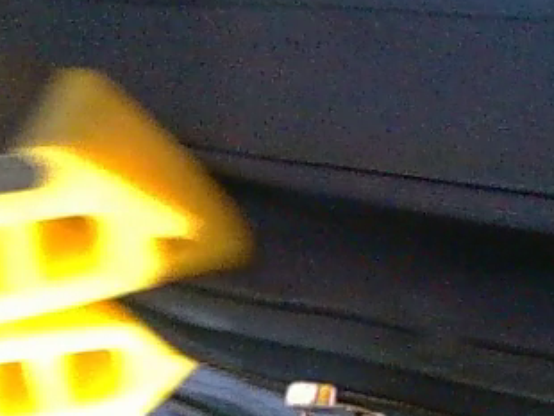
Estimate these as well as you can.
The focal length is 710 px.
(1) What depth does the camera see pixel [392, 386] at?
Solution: 9.2 cm
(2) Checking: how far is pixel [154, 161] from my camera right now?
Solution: 11.0 cm
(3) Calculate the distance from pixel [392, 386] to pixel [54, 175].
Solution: 5.2 cm
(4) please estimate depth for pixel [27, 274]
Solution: 10.2 cm
